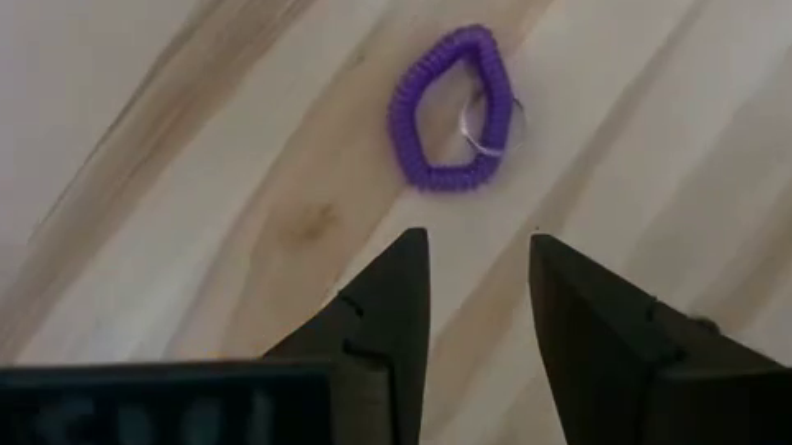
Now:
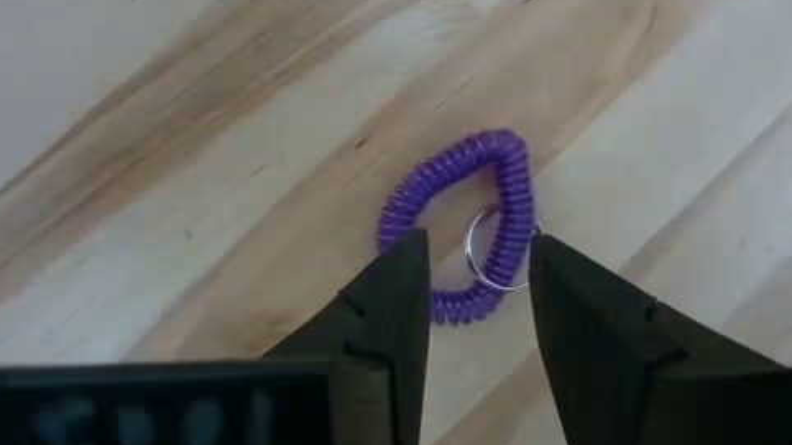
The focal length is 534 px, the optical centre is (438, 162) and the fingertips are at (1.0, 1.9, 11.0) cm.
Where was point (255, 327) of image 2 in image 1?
[310, 215]
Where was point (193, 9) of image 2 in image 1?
out of view
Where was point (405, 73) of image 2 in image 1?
out of view
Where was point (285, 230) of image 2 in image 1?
[316, 134]
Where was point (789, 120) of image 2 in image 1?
out of view
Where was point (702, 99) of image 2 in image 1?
out of view
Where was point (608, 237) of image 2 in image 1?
[579, 104]
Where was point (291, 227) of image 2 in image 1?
[320, 131]
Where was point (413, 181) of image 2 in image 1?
[408, 79]
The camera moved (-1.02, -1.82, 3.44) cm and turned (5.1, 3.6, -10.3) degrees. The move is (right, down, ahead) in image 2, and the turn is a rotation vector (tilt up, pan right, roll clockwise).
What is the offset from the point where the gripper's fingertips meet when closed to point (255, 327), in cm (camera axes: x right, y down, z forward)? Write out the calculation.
Match in image 1: (310, 215)
Lens distortion: small
Corrected for the turn = (310, 215) rotated by (-5.1, -3.6, 10.3) degrees = (260, 237)
Parallax in y = 237 − 327 = -90 px
Pixels from centre = 237 − 162 = 75 px
Depth = (focal length × move down − pixels from centre × move ahead) ÷ parallax = (534 × (-1.82) − 75 × 3.44) ÷ (-90) = (-971.88 − 258) ÷ (-90) = -1229.88 ÷ (-90) = 13.7 cm
Right of the camera = (x − centre x) × depth ÷ focal length = (255 − 438) × 13.7 ÷ 534 = -4.7 cm
Down from the camera = (y − centre y) × depth ÷ focal length = (327 − 162) × 13.7 ÷ 534 = 4.2 cm
Offset = (right, down, depth) − fingertips = (-4.7, 4.2, 13.7) − (1.0, 1.9, 11.0) = (-5.7, 2.3, 2.7) cm
Is that point where the fingertips would close? no
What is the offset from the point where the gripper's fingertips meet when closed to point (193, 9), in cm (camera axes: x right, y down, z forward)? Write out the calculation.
Match in image 1: out of view, so can't triangulate
Estimated depth ≈ 11.7 cm
Right of the camera = (x − centre x) × depth ÷ focal length = (193 − 438) × 11.7 ÷ 534 = -5.4 cm
Down from the camera = (y − centre y) × depth ÷ focal length = (9 − 162) × 11.7 ÷ 534 = -3.4 cm
Offset = (right, down, depth) − fingertips = (-5.4, -3.4, 11.7) − (1.0, 1.9, 11.0) = (-6.4, -5.3, 0.7) cm
Is that point where the fingertips would close? no
